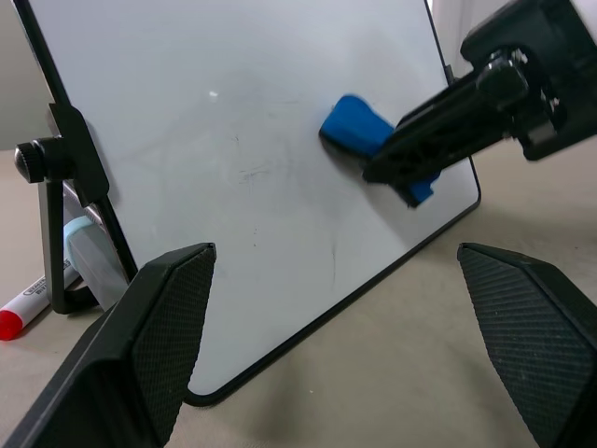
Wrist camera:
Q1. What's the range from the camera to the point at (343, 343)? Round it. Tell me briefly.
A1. The point at (343, 343) is at a depth of 17cm.

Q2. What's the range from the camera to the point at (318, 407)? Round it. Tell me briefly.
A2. The point at (318, 407) is at a depth of 15cm.

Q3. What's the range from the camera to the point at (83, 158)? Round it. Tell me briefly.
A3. The point at (83, 158) is at a depth of 12cm.

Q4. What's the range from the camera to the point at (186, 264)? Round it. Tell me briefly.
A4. The point at (186, 264) is at a depth of 8cm.

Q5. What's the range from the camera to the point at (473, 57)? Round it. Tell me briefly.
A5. The point at (473, 57) is at a depth of 14cm.

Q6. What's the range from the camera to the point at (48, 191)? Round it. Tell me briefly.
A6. The point at (48, 191) is at a depth of 13cm.

